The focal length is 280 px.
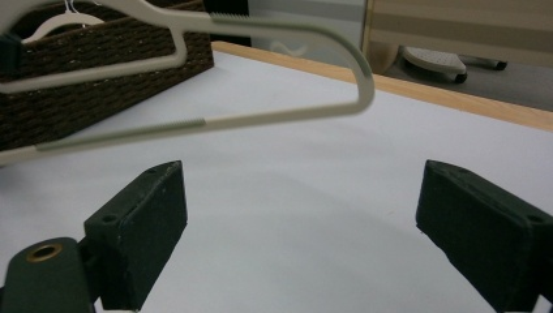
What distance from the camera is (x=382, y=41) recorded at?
1.406 m

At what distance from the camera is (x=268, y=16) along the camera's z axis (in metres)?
1.623

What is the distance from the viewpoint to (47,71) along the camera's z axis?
1.161 ft

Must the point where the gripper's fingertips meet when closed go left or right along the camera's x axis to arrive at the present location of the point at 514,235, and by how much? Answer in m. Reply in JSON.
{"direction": "right", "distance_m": 0.044}

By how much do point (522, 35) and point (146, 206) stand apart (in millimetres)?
1470

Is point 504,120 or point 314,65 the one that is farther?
point 314,65

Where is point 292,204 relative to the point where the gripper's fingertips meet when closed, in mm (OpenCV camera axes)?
(7, 40, 164)

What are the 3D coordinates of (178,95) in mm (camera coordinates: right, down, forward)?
(-164, -101, 473)

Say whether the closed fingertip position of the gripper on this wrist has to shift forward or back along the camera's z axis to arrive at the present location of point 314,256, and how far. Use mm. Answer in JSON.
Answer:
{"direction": "forward", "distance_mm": 120}

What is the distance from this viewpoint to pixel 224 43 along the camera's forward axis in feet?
2.283

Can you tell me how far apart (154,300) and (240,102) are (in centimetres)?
30.2

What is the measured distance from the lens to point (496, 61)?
176.7 centimetres

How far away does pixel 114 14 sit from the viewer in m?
0.610

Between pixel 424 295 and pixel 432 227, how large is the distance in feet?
0.486

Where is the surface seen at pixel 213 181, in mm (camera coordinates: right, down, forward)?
(-68, 28, 308)

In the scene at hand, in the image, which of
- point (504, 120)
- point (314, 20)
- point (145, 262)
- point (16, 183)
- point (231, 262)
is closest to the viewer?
point (145, 262)

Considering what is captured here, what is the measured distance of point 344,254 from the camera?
23.1 cm

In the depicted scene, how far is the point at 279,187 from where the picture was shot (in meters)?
0.295

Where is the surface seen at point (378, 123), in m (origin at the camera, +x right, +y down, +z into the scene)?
(0.135, -0.043, 0.372)

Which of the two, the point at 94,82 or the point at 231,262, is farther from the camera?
the point at 94,82

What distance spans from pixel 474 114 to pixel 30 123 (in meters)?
0.573

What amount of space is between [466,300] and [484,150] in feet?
0.619

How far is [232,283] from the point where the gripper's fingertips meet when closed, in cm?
14.7

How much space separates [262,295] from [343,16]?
1486 mm

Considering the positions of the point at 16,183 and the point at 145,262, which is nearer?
the point at 145,262

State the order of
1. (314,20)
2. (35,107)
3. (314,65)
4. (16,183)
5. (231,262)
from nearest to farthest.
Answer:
1. (231,262)
2. (16,183)
3. (35,107)
4. (314,65)
5. (314,20)

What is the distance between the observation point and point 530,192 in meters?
0.267
